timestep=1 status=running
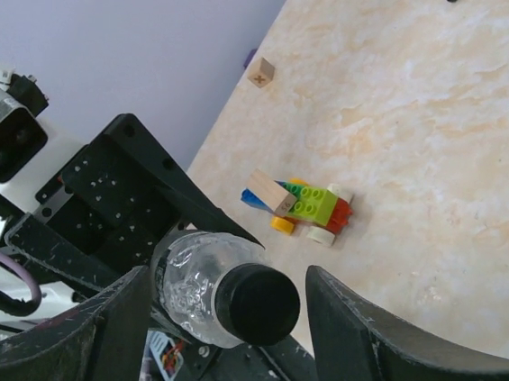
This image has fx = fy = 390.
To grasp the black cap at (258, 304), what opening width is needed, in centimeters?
3.2

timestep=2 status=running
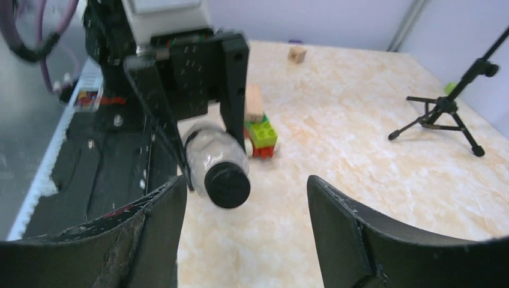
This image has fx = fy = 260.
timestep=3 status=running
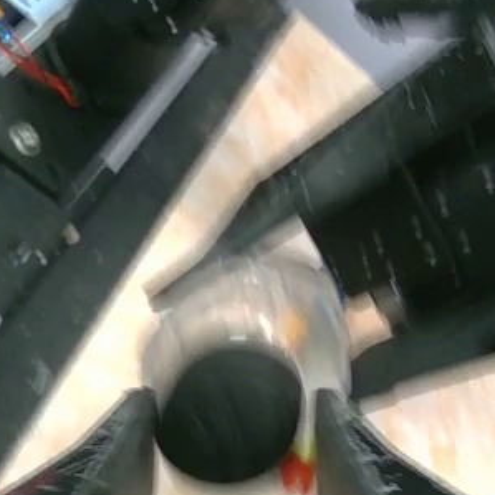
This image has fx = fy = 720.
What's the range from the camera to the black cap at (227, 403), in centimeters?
13.7

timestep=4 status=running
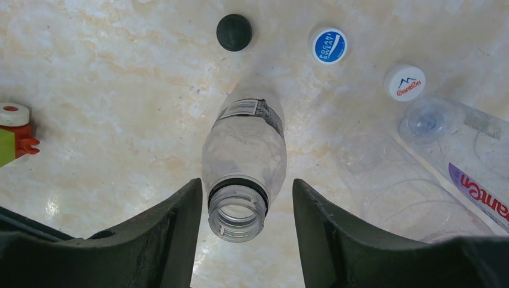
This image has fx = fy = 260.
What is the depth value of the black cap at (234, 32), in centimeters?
21.5

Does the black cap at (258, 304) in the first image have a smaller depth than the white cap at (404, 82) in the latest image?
Yes

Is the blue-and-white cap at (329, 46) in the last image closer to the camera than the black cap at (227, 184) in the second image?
No

